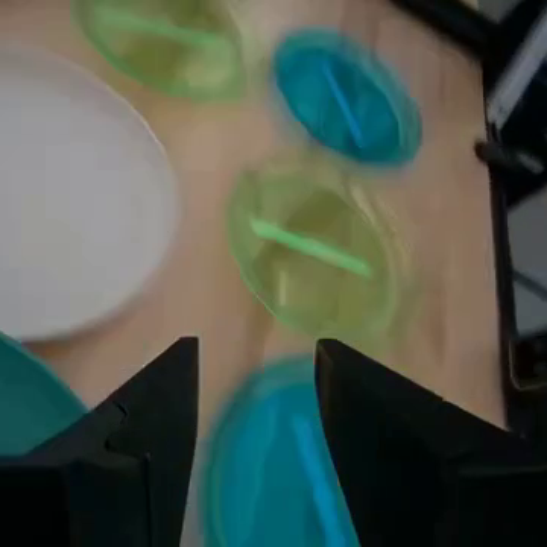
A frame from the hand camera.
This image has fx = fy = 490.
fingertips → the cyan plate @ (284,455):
18.2 centimeters
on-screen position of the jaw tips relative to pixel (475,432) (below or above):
above
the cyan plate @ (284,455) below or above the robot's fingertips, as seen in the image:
below
